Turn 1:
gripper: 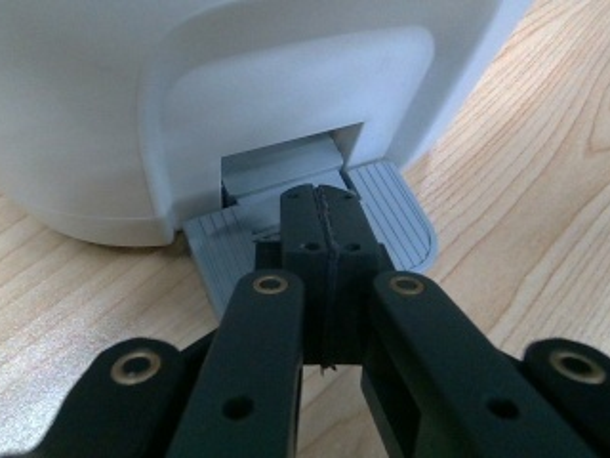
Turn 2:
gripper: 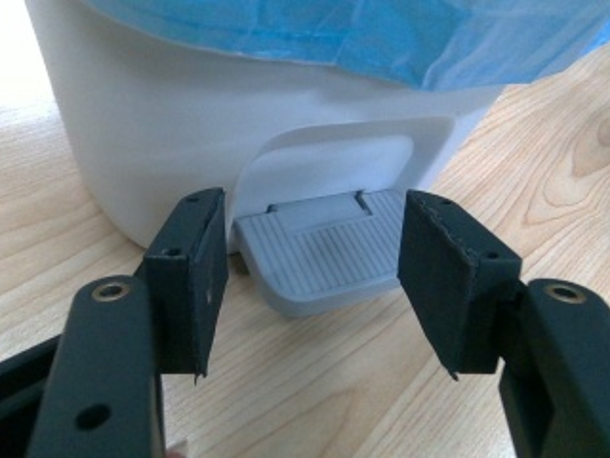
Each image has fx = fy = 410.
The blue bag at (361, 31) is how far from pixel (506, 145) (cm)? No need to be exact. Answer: Approx. 22 cm
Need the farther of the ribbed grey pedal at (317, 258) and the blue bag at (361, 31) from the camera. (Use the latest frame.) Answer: The ribbed grey pedal
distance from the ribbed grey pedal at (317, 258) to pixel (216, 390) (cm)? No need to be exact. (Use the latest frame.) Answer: Approx. 6 cm
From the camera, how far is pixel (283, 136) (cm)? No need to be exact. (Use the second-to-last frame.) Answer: Approx. 10 cm
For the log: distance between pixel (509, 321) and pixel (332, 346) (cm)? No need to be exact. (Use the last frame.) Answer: Approx. 9 cm
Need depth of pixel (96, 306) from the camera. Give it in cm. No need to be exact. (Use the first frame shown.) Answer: Approx. 11 cm
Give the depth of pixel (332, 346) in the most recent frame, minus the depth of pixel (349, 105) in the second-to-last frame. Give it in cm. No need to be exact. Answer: 5 cm
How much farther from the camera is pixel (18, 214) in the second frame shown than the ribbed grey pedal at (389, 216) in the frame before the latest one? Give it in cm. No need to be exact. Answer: 5 cm
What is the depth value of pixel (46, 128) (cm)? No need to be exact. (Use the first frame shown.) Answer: Approx. 7 cm
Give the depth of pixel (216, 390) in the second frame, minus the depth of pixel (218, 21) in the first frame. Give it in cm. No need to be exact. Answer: 8 cm
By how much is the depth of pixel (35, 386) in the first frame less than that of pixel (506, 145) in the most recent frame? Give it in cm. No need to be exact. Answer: 17 cm
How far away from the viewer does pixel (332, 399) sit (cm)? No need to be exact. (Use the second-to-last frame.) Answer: Approx. 10 cm
